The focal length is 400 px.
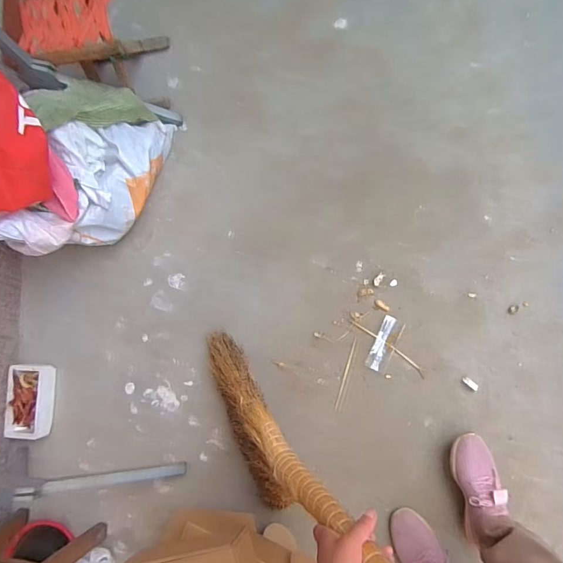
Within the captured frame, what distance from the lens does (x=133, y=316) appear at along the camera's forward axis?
110.1cm

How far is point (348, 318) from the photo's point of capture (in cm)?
95.4

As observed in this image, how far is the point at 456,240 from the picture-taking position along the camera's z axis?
912mm

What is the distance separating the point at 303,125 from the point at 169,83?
1.331 ft

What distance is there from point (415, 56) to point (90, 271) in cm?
100.7

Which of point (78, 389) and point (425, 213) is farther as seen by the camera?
point (78, 389)

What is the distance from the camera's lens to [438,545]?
2.666ft

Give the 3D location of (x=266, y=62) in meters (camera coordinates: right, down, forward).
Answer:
(-0.041, -0.598, 1.108)

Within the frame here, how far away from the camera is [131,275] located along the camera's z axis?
1108mm

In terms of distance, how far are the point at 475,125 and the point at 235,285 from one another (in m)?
0.690

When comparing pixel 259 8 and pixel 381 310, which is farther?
pixel 259 8

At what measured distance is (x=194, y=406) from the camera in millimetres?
1031

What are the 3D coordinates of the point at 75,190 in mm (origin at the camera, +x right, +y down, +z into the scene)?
(-482, -212, 961)

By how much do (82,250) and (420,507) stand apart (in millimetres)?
1064

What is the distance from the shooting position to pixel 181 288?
1.077 m

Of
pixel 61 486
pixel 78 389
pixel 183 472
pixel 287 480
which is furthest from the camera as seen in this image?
pixel 78 389

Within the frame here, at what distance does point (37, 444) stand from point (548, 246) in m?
1.371

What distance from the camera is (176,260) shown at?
108.6 cm

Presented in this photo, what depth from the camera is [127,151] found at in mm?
997

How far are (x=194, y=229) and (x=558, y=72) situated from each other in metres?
0.936

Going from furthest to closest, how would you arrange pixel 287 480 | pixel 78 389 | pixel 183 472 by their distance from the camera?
pixel 78 389
pixel 183 472
pixel 287 480

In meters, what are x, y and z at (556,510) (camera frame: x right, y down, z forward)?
(0.566, 0.470, 0.787)
